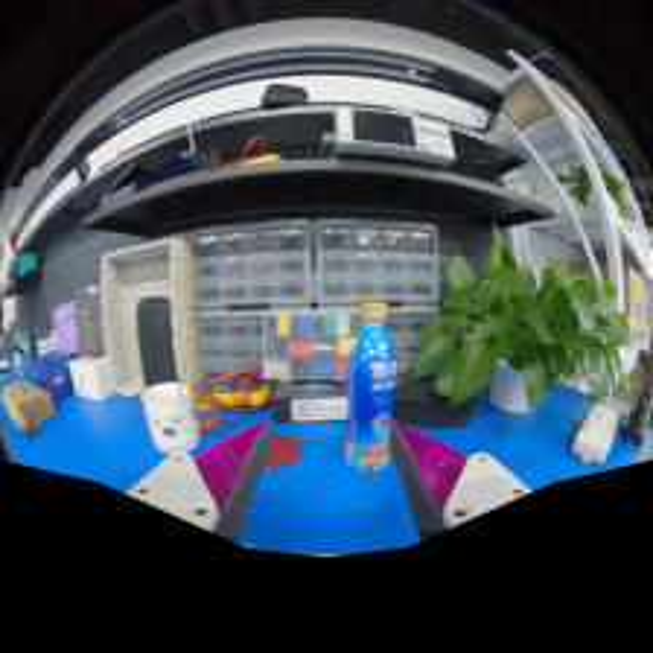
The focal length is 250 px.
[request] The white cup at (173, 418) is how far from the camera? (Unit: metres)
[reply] 0.283
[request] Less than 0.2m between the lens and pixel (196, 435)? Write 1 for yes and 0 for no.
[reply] 0
